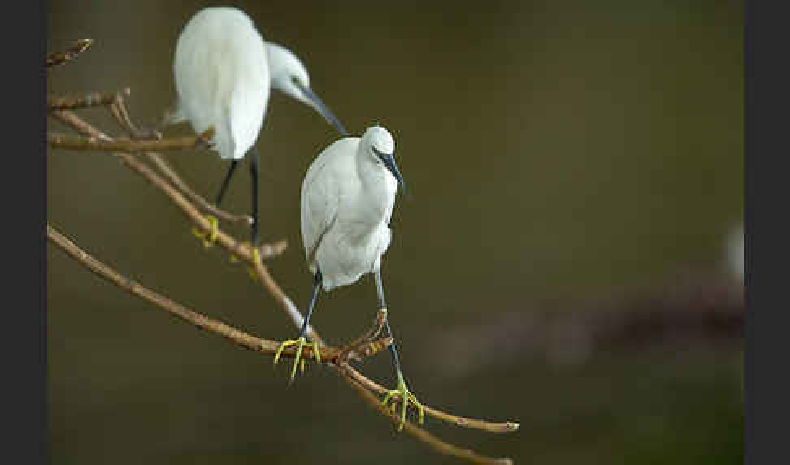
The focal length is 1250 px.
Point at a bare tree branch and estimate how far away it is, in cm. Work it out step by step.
Location: (184, 309)
Edges: (47, 238), (376, 352)
Span in the image = √((376 − 47)² + (352 − 238)²) = 348 px
True span ≈ 67.0 cm
Distance from the camera = focal length × true span / span in the image = 1250 × 67.0 / 348 = 240.7 cm
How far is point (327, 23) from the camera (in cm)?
336.4
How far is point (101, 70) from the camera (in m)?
3.338
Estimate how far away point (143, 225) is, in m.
3.482
